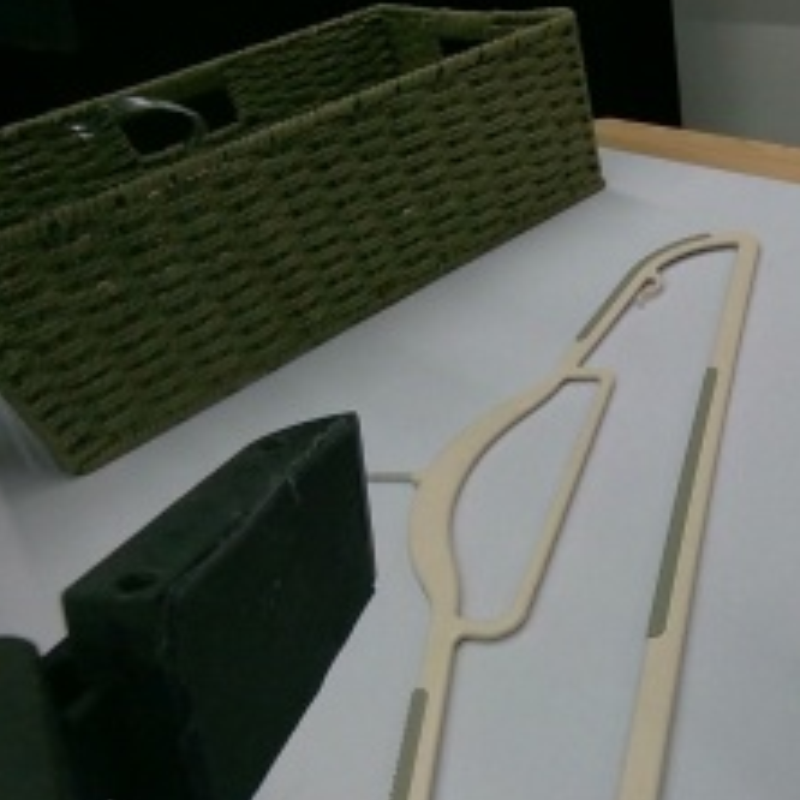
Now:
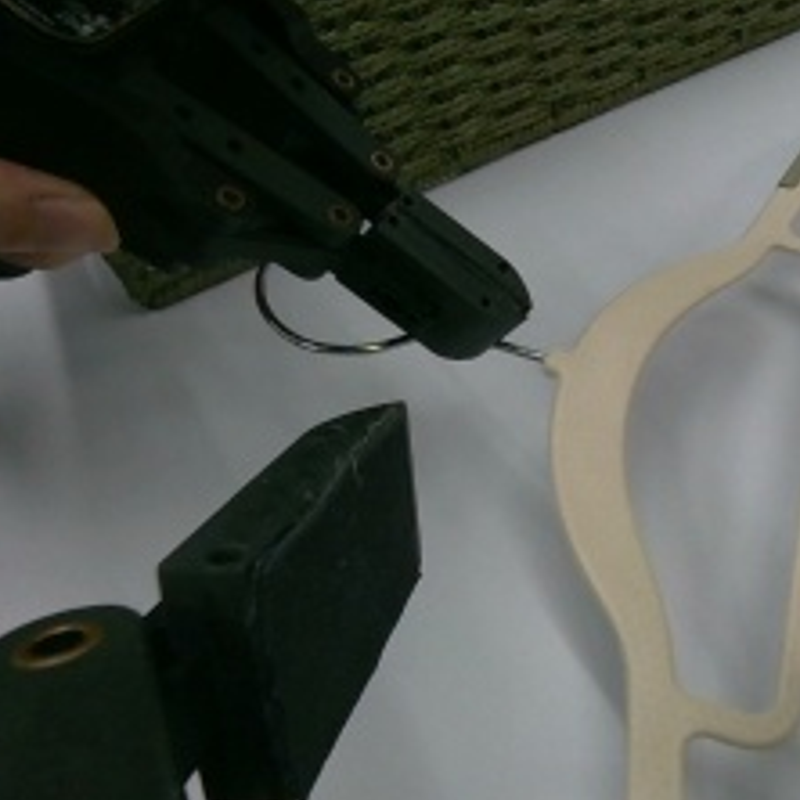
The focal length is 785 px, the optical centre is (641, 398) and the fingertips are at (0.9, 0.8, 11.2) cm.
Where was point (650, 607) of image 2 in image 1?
[450, 579]
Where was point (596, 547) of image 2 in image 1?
[424, 559]
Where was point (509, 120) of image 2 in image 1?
[347, 304]
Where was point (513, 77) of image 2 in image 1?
[345, 273]
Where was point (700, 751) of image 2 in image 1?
[466, 651]
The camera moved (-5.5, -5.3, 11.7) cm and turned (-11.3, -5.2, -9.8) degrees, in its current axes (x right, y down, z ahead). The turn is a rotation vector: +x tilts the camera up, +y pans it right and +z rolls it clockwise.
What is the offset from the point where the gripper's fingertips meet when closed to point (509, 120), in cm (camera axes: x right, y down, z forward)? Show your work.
Same point in image 1: (347, 304)
Lens distortion: small
Corrected for the turn = (347, 304) rotated by (11.3, 5.2, 9.8) degrees = (447, 102)
Disparity in x = 447 - 509 = -62 px
Pixels from centre = 447 - 641 = -194 px
Depth = (focal length * move right - pixels from centre * move ahead) / disparity = (785 * (-5.5) - (-194) * 11.7) / (-62) = (-4317.5 - (-2269.8)) / (-62) = -2047.7 / (-62) = 33.0 cm
Right of the camera = (x - centre x) * depth / focal length = (509 - 641) * 33.0 / 785 = -5.5 cm
Down from the camera = (y - centre y) * depth / focal length = (120 - 398) * 33.0 / 785 = -11.7 cm
Offset = (right, down, depth) - fingertips = (-5.5, -11.7, 33.0) - (0.9, 0.8, 11.2) = (-6.4, -12.5, 21.8) cm
Between the fingers? no
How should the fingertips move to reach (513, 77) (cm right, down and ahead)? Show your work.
Same point in image 1: (345, 273)
Lens distortion: small
Corrected for the turn = (345, 273) rotated by (11.3, 5.2, 9.8) degrees = (449, 69)
Disparity in x = 449 - 513 = -64 px
Pixels from centre = 449 - 641 = -192 px
Depth = (focal length * move right - pixels from centre * move ahead) / disparity = (785 * (-5.5) - (-192) * 11.7) / (-64) = (-4317.5 - (-2246.4)) / (-64) = -2071.1 / (-64) = 32.4 cm
Right of the camera = (x - centre x) * depth / focal length = (513 - 641) * 32.4 / 785 = -5.3 cm
Down from the camera = (y - centre y) * depth / focal length = (77 - 398) * 32.4 / 785 = -13.2 cm
Offset = (right, down, depth) - fingertips = (-5.3, -13.2, 32.4) - (0.9, 0.8, 11.2) = (-6.2, -14.0, 21.2) cm
Between the fingers? no
